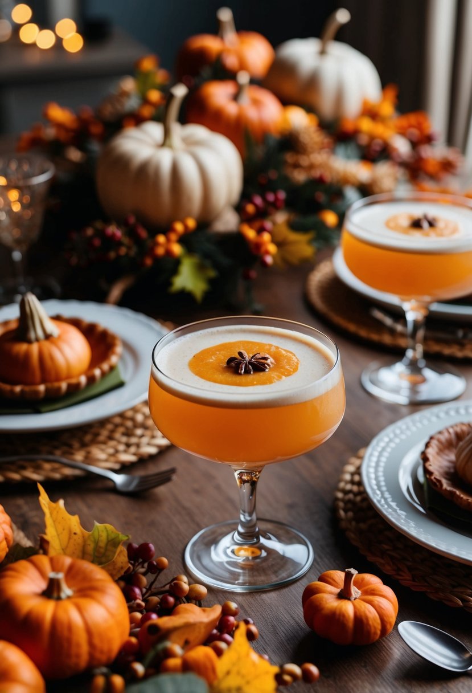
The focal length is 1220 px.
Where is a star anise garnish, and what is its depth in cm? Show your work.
Position in the image: (250, 362)
Opposite edges: (226, 364), (275, 362)
Size in pixels = √((275 − 226)² + (364 − 362)²) = 49 px
Actual size ≈ 2.7 cm
Distance = focal length × actual size / size in pixels = 1220 × 2.7 / 49 = 67.2 cm
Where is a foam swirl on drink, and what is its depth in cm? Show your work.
Position in the image: (246, 395)
Opposite edges: (154, 366), (337, 369)
Size in pixels = √((337 − 154)² + (369 − 366)²) = 183 px
Actual size ≈ 10.4 cm
Distance = focal length × actual size / size in pixels = 1220 × 10.4 / 183 = 69.3 cm
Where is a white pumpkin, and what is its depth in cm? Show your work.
Position in the image: (168, 171)
Opposite edges: (96, 176), (241, 166)
Size in pixels = √((241 − 96)² + (176 − 166)²) = 145 px
Actual size ≈ 12.6 cm
Distance = focal length × actual size / size in pixels = 1220 × 12.6 / 145 = 106.0 cm
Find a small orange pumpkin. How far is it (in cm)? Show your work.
Position in the image: (236, 109)
Opposite edges: (188, 100), (282, 118)
Size in pixels = √((282 − 188)² + (118 − 100)²) = 96 px
Actual size ≈ 9.7 cm
Distance = focal length × actual size / size in pixels = 1220 × 9.7 / 96 = 123.3 cm
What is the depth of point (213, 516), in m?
0.761
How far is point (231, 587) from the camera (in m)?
0.700
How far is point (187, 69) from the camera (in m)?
1.427
